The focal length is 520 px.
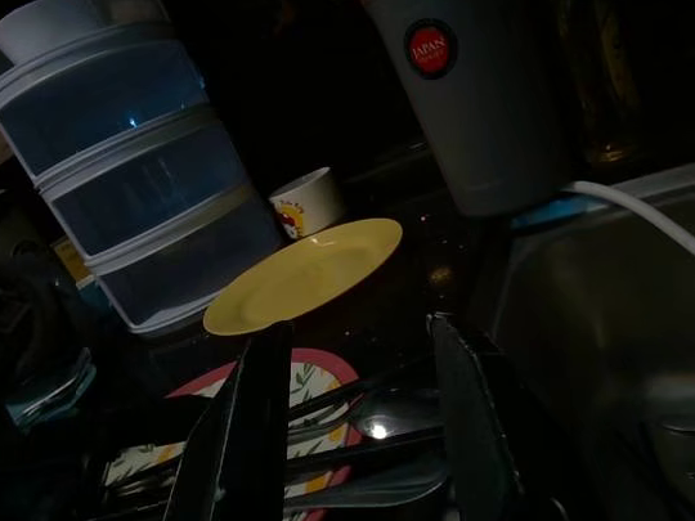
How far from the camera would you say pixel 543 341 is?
42.5cm

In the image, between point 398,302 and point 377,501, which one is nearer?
point 377,501

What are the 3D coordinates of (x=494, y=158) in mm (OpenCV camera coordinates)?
(126, -88, 451)

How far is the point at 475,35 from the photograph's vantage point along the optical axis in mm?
411

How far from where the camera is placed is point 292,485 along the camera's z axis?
0.772 ft

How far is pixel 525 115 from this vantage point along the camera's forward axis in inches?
17.20

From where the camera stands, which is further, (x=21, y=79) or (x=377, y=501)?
(x=21, y=79)

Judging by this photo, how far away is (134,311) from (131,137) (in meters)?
0.211

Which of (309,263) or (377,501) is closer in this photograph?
(377,501)

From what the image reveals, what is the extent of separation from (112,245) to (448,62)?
416 millimetres

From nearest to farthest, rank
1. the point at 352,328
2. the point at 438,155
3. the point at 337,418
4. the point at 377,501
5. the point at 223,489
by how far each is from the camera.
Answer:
the point at 223,489
the point at 377,501
the point at 337,418
the point at 352,328
the point at 438,155

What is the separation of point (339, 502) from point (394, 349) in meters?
0.142

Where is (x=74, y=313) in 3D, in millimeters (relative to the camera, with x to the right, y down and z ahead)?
(-316, 61, 583)

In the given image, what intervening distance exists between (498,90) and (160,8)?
400 millimetres

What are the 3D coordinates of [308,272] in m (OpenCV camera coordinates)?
(-0.043, 0.012, 0.558)

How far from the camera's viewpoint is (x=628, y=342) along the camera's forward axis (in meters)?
0.447

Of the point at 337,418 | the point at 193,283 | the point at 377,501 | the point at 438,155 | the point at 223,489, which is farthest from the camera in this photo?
the point at 193,283

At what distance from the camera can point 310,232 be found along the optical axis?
1.996ft

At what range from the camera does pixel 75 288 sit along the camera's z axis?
0.604 m

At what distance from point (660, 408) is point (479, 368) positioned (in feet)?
1.498

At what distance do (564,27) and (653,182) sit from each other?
14.5cm

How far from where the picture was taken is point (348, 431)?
0.825ft

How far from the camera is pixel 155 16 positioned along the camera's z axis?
0.574 m
